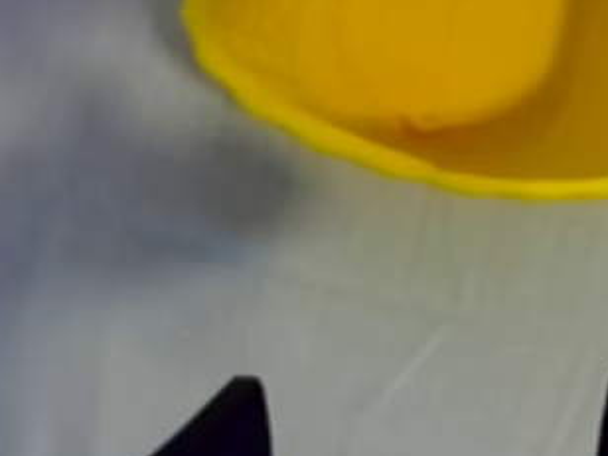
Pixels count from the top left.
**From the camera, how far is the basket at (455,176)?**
roughly 8.9 inches

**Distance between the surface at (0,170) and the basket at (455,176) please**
roughly 9.3 inches

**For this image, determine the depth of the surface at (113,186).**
roughly 14.0 inches

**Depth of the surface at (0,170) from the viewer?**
roughly 14.1 inches

